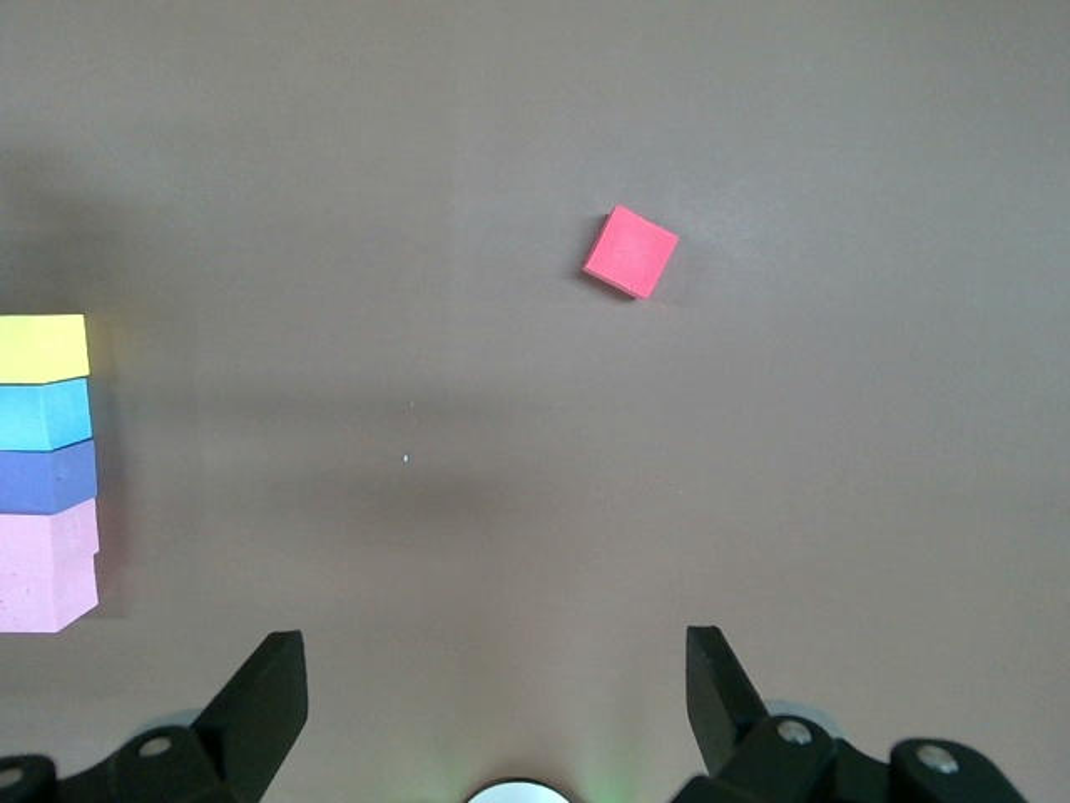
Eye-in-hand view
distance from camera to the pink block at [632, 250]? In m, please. 0.56 meters or so.
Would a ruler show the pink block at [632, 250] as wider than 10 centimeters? No
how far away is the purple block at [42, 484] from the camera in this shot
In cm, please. Looks like 59 centimeters.
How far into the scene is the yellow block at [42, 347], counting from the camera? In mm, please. About 582 millimeters from the camera.
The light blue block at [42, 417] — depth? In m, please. Estimated at 0.58 meters.
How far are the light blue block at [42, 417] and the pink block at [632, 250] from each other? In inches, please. That's roughly 22 inches.
